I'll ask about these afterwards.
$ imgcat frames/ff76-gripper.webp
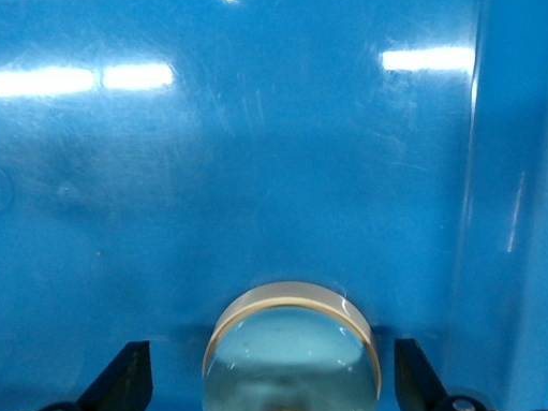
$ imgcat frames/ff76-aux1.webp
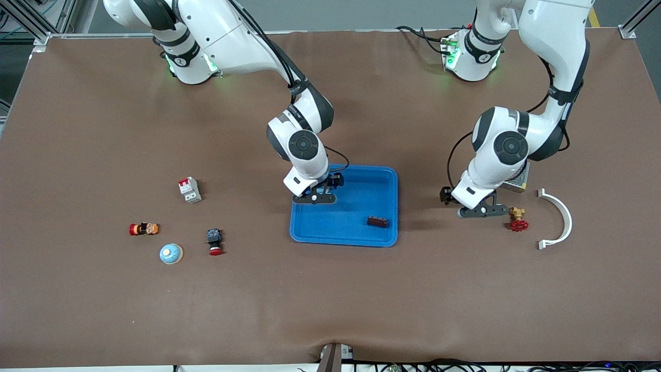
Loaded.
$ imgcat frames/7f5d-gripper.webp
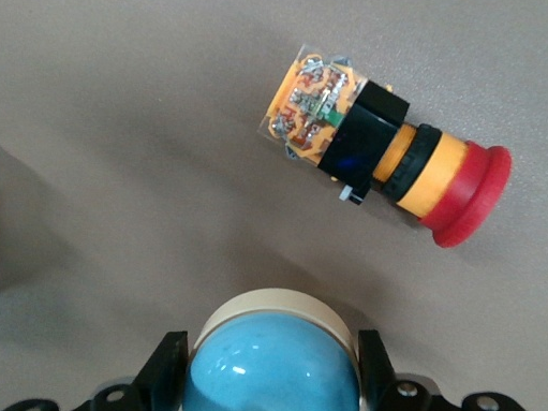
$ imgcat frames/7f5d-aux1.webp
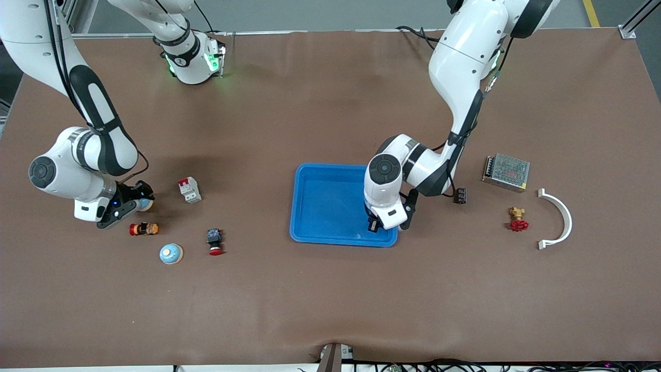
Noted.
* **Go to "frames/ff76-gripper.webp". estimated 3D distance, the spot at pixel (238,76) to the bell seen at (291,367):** 9 centimeters
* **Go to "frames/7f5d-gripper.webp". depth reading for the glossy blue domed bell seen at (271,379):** 12 centimeters
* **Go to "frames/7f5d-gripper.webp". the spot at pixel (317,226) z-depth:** 16 centimeters
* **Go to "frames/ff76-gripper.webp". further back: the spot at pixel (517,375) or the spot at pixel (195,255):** the spot at pixel (195,255)
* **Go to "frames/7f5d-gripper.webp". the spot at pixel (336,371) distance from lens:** 13 centimeters
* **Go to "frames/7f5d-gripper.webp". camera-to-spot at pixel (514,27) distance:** 14 centimeters
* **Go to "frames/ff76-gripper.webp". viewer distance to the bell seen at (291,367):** 13 centimeters
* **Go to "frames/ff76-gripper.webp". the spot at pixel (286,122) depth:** 14 centimeters
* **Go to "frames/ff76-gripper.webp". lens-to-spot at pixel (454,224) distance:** 14 centimeters
